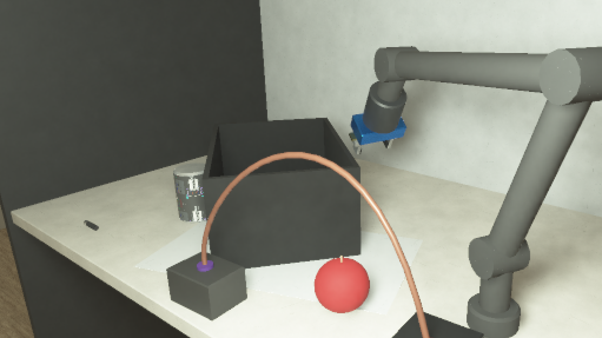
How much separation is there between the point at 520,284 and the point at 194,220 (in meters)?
0.655

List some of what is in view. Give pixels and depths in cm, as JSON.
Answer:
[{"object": "can", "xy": [190, 192], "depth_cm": 107.2}]

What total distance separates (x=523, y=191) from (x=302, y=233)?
0.425m

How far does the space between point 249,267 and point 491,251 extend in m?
0.437

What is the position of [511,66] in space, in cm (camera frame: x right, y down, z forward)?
(24.2, -11.8, 55.1)

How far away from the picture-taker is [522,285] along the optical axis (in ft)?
2.579

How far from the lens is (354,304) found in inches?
28.65

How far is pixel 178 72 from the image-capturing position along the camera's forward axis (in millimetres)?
1430

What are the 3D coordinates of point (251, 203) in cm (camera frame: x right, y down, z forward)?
(-7.9, 5.7, 86.5)

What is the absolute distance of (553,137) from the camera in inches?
20.22

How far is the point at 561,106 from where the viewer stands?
0.493 metres

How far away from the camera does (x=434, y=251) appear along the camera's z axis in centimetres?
91.4

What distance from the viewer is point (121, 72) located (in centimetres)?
132.3

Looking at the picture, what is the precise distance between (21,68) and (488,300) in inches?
41.64

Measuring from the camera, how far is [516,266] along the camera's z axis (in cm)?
64.3
